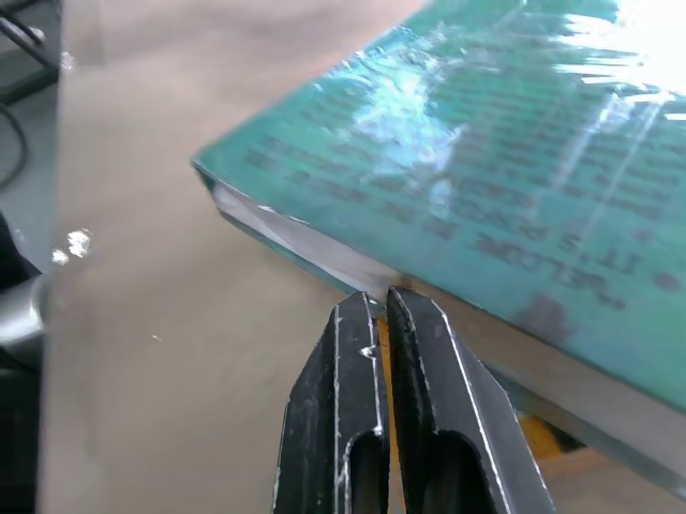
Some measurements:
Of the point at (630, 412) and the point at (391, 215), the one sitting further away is the point at (391, 215).
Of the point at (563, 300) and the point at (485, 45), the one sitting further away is the point at (485, 45).
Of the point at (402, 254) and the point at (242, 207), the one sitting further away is the point at (242, 207).
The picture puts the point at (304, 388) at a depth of 6.8 cm.
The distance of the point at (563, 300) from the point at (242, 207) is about 9.6 cm.
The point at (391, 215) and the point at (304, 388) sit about 5.6 cm from each other.
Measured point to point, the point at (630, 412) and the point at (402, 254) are 5.4 cm apart.
